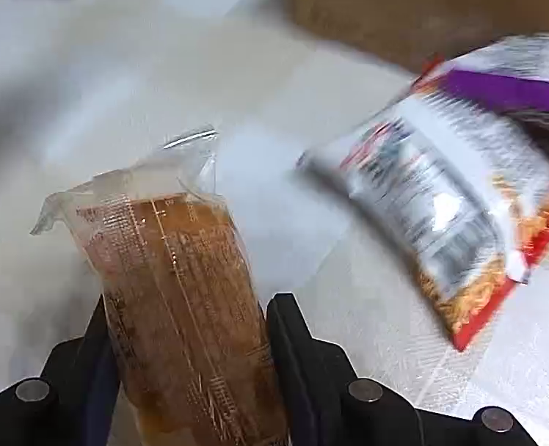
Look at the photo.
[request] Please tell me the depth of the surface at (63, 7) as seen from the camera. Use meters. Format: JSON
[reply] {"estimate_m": 0.35}
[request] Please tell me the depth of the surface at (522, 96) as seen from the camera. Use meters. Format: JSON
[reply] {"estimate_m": 0.14}
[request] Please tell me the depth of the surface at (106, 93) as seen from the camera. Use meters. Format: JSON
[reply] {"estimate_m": 0.26}
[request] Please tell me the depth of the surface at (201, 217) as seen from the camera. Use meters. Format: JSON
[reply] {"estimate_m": 0.11}
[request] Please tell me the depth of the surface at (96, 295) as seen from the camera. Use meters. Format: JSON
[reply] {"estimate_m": 0.18}
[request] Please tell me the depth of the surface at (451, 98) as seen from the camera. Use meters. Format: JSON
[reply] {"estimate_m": 0.16}
